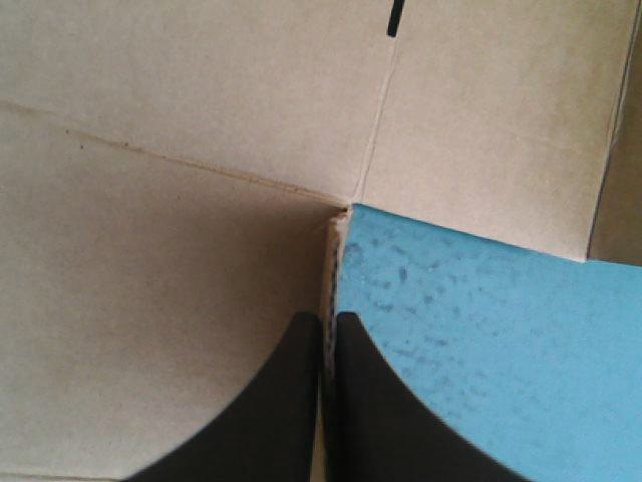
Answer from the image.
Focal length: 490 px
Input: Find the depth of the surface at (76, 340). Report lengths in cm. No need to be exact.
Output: 16cm
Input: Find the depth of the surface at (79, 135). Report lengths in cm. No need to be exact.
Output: 15cm
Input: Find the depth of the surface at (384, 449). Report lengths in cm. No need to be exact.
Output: 7cm
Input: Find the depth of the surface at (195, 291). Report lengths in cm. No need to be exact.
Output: 17cm
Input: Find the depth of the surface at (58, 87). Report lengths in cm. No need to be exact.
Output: 15cm
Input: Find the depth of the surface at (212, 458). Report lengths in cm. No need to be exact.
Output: 6cm
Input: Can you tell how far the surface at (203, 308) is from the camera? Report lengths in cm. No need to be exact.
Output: 17cm
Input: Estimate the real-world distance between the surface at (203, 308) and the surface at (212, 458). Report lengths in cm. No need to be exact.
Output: 11cm
